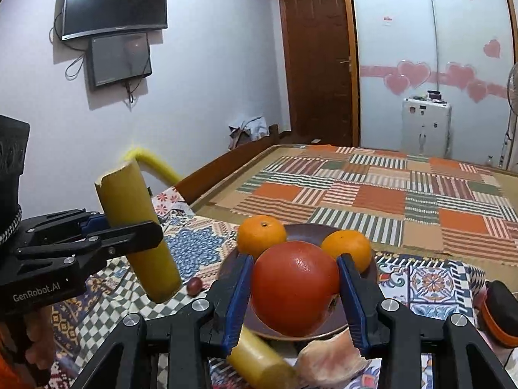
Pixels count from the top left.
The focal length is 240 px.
Q: If the camera turned away from the patterned cloth seen at (434, 282) by mistake, from which edge of the view would the patterned cloth seen at (434, 282) leave, right or left?
A: right
Q: If a box is put right beside the red tomato seen at (296, 286) on its left-hand side in the picture, is it horizontally closer to the small dark red fruit seen at (195, 285) than the red tomato seen at (296, 286) is?
A: yes
Q: Sorting objects by depth in ascending order, with depth measured from the camera, which comes first, the red tomato seen at (296, 286) or the small dark red fruit seen at (195, 285)?
A: the red tomato
Q: To tow the patterned cloth seen at (434, 282) further from the centre of the photo, which side of it should the rope be tied to, right or left?
A: right
